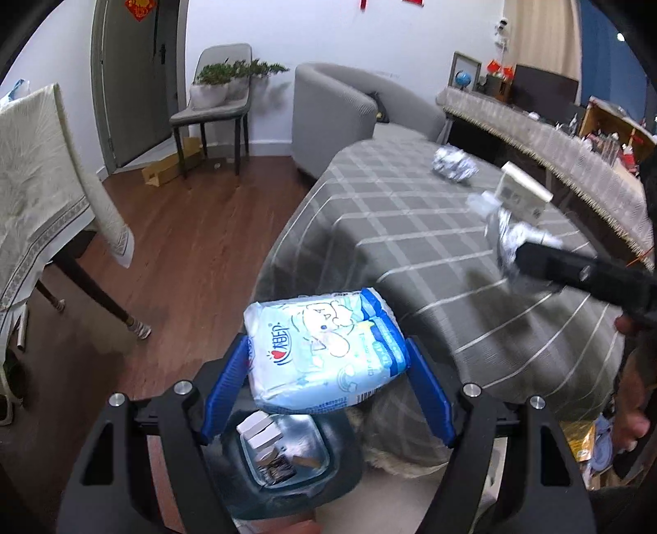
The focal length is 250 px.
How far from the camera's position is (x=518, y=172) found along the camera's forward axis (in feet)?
0.757

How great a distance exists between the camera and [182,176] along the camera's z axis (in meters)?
1.185

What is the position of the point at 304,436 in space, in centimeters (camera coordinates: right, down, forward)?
(-4.9, 37.3, 48.5)

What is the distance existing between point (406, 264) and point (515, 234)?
77 millimetres

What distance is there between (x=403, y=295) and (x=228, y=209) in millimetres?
1105

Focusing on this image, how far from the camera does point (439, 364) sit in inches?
3.40

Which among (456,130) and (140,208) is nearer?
(140,208)

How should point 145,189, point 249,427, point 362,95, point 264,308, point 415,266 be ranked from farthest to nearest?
1. point 145,189
2. point 362,95
3. point 249,427
4. point 415,266
5. point 264,308

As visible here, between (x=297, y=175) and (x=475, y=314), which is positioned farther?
(x=297, y=175)

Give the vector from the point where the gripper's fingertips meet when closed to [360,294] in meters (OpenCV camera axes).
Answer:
(0.018, -0.023, 0.000)

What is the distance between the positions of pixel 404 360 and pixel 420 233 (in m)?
0.123

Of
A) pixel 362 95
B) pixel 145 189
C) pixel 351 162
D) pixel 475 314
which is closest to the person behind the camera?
pixel 475 314

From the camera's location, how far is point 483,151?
135.3 cm

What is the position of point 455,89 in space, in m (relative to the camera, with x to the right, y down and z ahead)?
(0.824, -1.168, 1.144)

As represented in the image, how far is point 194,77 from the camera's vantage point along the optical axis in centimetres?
102.8

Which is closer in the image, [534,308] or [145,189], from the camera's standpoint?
[534,308]

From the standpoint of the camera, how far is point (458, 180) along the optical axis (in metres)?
0.286

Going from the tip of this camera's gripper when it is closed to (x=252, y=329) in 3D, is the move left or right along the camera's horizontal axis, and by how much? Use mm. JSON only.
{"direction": "left", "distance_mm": 34}

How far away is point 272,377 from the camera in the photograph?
0.311 ft

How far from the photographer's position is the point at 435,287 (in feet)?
0.502

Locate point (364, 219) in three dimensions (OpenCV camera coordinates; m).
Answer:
(0.031, -0.043, 0.199)

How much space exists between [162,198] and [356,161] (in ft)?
4.209

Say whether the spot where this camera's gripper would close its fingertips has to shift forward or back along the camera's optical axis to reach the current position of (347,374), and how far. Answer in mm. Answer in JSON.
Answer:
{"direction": "back", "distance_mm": 34}

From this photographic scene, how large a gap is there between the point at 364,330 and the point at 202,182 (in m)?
1.462

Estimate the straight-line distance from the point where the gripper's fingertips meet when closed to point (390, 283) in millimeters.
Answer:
56

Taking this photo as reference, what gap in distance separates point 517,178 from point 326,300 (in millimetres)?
280

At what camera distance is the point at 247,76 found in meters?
1.042
